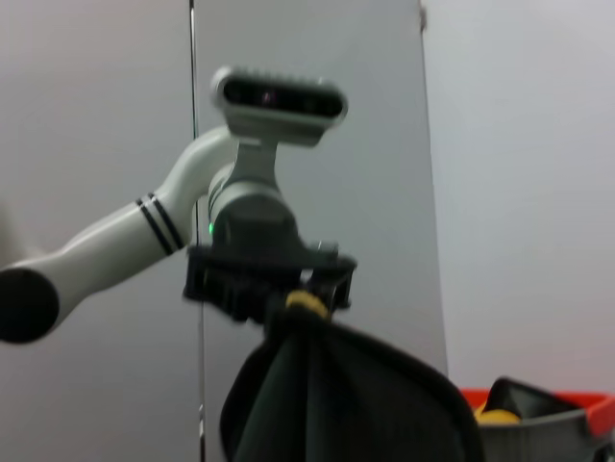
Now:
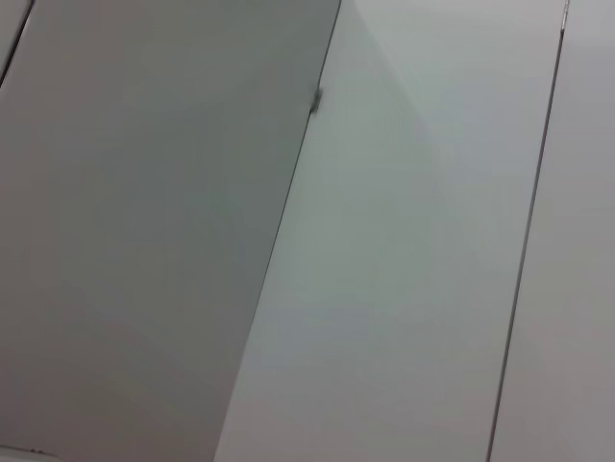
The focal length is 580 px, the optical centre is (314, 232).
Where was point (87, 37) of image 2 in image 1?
[237, 42]
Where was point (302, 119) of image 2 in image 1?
[415, 38]
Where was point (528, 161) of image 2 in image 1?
out of view
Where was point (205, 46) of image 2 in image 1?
[320, 13]
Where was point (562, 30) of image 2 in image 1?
out of view
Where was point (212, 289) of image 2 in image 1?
[394, 201]
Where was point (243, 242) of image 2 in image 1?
[404, 157]
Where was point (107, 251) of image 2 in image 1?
[308, 196]
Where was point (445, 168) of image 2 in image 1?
[557, 17]
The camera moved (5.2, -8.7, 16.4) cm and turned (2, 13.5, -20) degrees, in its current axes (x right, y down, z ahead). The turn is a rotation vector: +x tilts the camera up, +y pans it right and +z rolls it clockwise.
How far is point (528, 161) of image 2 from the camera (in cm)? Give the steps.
Match in image 1: out of view, so can't triangulate
Depth ≈ 60.6 cm
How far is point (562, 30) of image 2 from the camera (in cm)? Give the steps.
Match in image 1: out of view, so can't triangulate
Depth ≈ 63.0 cm
